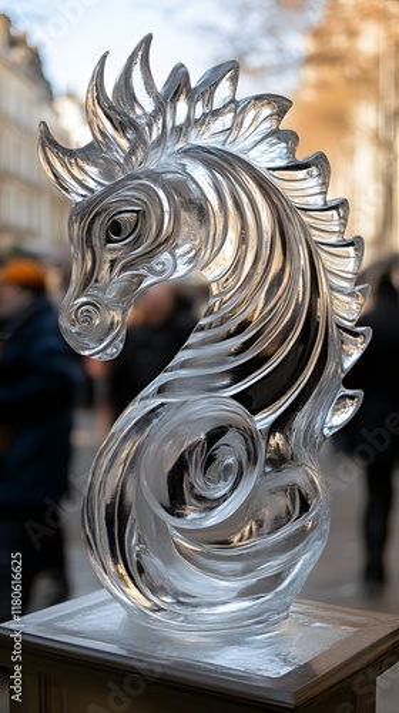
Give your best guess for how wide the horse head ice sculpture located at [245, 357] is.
0.44 m
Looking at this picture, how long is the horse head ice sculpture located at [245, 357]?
0.86 m
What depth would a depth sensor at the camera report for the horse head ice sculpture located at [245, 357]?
2.21 m
